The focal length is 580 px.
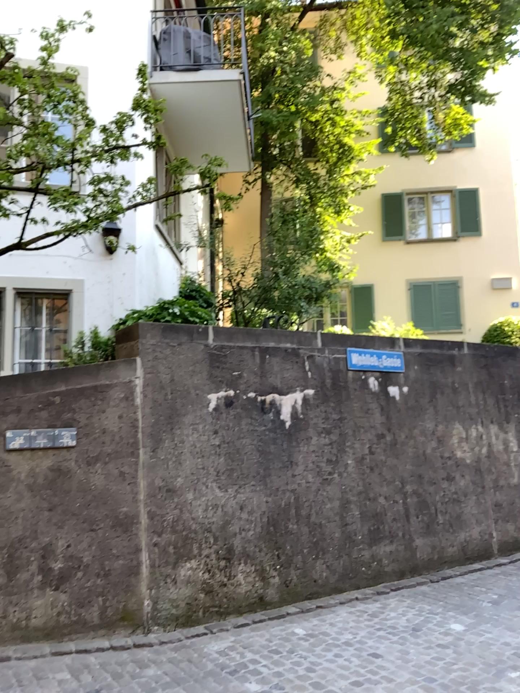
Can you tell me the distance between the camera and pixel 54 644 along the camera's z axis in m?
3.49

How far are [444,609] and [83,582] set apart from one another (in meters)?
2.72

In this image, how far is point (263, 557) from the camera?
4496mm

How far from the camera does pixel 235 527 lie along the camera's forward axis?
173 inches

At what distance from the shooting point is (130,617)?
3.80 meters

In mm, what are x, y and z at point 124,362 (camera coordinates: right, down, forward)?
(-974, 130, 4145)

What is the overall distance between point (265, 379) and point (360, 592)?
193 cm

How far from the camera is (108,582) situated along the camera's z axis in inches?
148

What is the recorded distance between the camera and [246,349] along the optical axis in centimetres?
480

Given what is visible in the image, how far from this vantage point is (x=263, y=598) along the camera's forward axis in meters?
4.43

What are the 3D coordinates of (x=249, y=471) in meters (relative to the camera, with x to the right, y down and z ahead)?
(-0.09, 1.00, 4.59)

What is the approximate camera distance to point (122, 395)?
13.3ft

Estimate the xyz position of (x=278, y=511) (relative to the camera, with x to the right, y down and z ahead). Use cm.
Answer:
(14, 135, 470)

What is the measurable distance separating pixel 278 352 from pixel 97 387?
1610mm

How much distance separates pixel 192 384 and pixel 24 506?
4.68ft

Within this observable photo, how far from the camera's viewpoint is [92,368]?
400 cm
